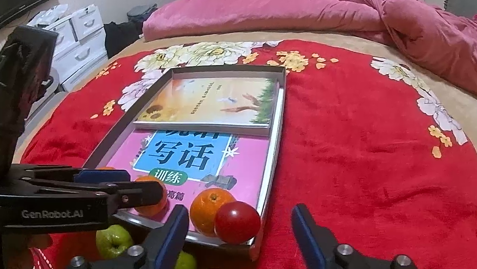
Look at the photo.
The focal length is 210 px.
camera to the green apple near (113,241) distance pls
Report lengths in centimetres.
14.7cm.
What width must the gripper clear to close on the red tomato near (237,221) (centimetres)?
3.1cm.
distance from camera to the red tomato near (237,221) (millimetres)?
130mm.
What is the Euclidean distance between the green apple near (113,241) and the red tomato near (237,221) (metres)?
0.115m.
